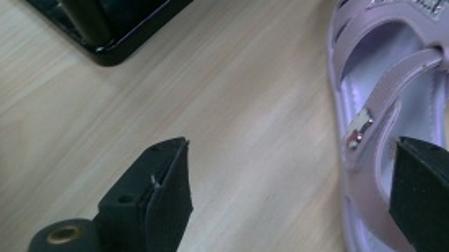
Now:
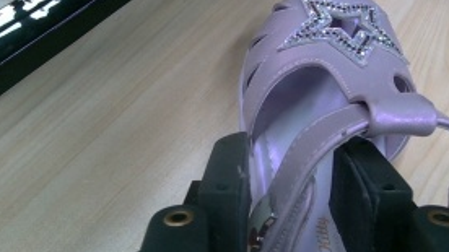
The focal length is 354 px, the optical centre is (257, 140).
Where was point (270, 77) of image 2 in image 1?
[360, 29]
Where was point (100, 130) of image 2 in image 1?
[220, 69]
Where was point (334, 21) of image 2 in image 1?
out of view
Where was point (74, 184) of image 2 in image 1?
[205, 107]
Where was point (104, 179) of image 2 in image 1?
[226, 105]
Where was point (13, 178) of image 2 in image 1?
[163, 101]
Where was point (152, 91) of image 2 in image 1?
[257, 40]
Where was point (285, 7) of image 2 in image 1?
out of view
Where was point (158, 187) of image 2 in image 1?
[266, 112]
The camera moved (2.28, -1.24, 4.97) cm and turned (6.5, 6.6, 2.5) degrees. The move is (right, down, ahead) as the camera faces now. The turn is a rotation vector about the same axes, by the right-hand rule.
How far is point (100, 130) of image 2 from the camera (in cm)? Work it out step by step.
Match in image 1: (220, 69)
Lens distortion: small
Without the rotation = (220, 69) rotated by (-6.5, -6.6, -2.5) degrees = (177, 112)
Parallax in x = 177 - 100 = 77 px
Pixels from centre = 177 - 257 = -80 px
Depth = (focal length * move right - pixels from centre * move ahead) / parallax = (354 * 2.28 - (-80) * 4.97) / 77 = (807.12 - (-397.6)) / 77 = 1204.72 / 77 = 15.6 cm
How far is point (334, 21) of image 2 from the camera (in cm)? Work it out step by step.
Match in image 1: out of view, so can't triangulate
Depth ≈ 13.7 cm
